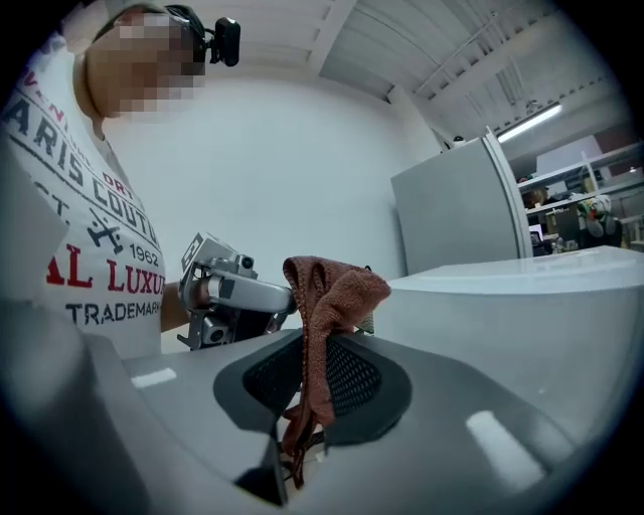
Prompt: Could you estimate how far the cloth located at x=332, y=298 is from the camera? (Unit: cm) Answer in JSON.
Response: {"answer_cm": 9.6}

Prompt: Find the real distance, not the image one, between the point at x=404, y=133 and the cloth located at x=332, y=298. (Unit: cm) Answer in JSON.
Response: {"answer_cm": 181.4}

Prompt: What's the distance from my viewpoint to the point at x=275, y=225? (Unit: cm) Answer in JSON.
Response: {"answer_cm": 63.9}

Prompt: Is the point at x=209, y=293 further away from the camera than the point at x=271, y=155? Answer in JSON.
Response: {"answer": false}

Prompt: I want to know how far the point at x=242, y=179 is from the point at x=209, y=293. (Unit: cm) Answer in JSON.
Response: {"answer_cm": 64.8}

